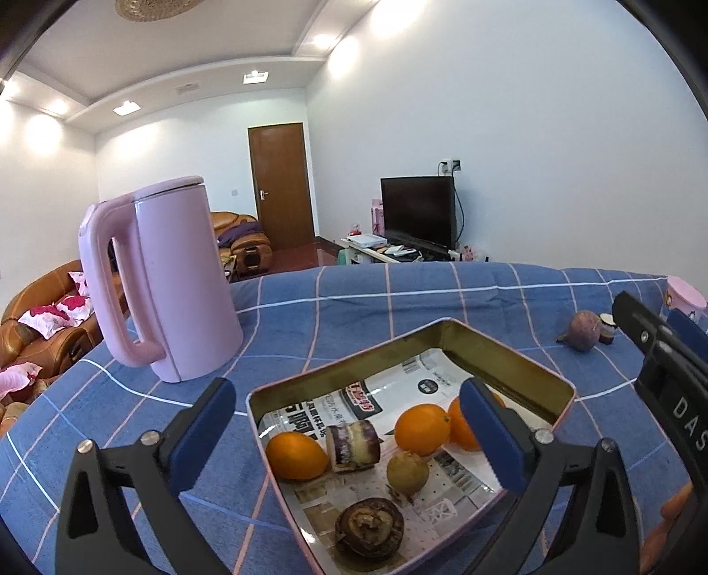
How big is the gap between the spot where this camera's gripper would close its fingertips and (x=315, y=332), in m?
0.198

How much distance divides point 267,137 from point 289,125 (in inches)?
16.04

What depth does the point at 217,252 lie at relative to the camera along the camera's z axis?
0.961 ft

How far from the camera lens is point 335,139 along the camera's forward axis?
2855 millimetres

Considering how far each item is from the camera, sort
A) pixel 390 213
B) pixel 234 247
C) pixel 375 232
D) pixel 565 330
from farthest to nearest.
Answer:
pixel 234 247
pixel 375 232
pixel 390 213
pixel 565 330

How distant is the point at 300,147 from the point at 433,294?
13.960 feet

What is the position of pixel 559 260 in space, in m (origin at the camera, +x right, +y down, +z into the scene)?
(0.996, -0.198, 0.966)

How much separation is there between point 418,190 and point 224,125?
338.2 cm

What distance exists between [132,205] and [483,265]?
41.5 centimetres

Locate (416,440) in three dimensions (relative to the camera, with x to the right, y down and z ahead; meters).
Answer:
(0.044, 0.088, 0.154)

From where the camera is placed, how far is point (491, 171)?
119.9 centimetres

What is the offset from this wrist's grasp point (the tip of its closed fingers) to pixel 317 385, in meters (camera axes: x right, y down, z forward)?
(-0.023, 0.030, 0.075)

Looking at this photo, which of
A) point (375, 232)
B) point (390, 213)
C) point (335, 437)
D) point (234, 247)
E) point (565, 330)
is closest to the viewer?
point (335, 437)

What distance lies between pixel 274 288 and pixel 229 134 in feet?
13.592

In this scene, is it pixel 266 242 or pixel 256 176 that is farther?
pixel 256 176

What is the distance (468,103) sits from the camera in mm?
1132

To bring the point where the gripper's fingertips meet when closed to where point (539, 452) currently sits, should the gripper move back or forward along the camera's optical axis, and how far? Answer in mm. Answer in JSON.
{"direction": "back", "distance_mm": 77}

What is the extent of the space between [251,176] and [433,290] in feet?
13.369

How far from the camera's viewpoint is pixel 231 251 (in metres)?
2.854

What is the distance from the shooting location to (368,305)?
327 millimetres

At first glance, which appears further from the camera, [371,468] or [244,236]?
[244,236]

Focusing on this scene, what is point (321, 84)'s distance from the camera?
2.779 metres

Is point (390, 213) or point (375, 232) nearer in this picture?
point (390, 213)

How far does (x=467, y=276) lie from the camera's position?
1.065 ft

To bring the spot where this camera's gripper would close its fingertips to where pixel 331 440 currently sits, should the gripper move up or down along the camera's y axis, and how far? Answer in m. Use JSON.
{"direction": "down", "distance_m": 0.051}

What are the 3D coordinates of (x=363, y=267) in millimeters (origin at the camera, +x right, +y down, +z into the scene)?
(22, -47, 360)

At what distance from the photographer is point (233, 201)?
359.4 centimetres
